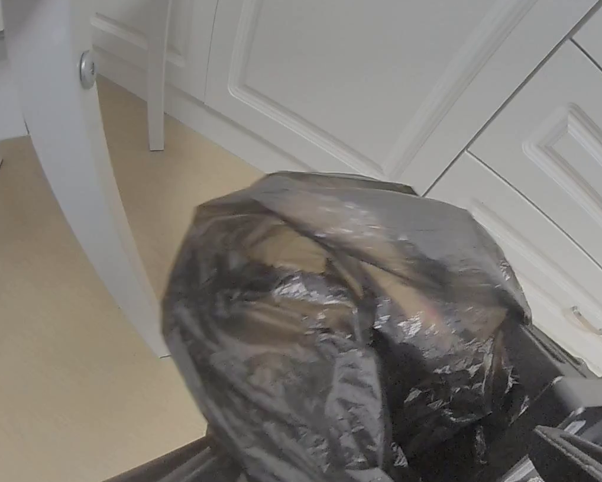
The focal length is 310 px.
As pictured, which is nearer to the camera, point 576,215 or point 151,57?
point 576,215

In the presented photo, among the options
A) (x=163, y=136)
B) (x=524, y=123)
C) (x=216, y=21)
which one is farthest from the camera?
(x=163, y=136)

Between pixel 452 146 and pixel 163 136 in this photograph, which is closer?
pixel 452 146

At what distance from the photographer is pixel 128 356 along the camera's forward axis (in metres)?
0.38

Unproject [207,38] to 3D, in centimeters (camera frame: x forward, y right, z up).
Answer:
(43.9, -15.6, 30.7)

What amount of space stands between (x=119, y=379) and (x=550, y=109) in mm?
615

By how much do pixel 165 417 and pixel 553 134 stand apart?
1.927ft

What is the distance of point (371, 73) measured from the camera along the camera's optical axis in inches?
14.07

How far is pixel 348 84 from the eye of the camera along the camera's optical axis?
0.38 m

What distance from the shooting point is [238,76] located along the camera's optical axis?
18.25 inches

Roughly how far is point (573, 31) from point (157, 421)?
2.108ft

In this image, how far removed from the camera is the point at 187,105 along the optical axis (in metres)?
0.57

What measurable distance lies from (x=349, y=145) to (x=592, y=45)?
0.33 metres

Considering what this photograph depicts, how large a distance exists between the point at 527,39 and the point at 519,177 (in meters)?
0.17

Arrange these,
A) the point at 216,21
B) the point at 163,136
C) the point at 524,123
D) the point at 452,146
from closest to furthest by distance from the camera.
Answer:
the point at 524,123 < the point at 452,146 < the point at 216,21 < the point at 163,136

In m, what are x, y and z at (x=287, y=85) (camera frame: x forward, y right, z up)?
(0.432, -0.028, 0.223)

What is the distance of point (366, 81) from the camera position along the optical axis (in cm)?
36.9

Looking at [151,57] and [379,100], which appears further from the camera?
[151,57]

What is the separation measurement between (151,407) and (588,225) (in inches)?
24.96

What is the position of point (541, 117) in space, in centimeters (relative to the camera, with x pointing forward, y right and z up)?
(26.9, 26.1, 15.3)

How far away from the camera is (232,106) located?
1.667ft

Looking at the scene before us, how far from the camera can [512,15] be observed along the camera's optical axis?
0.743ft

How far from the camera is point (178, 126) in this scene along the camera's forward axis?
61.1 centimetres
